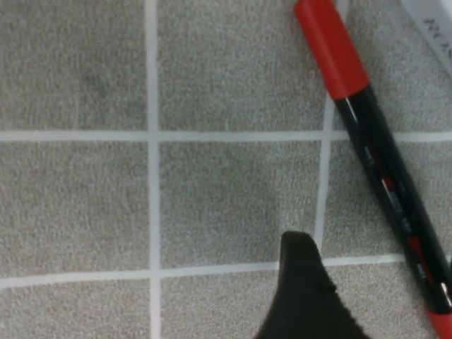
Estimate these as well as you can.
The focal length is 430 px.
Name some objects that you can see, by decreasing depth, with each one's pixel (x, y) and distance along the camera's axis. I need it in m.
1. white plastic object: [433, 18]; 0.109 m
2. black and red marker: [346, 79]; 0.107 m

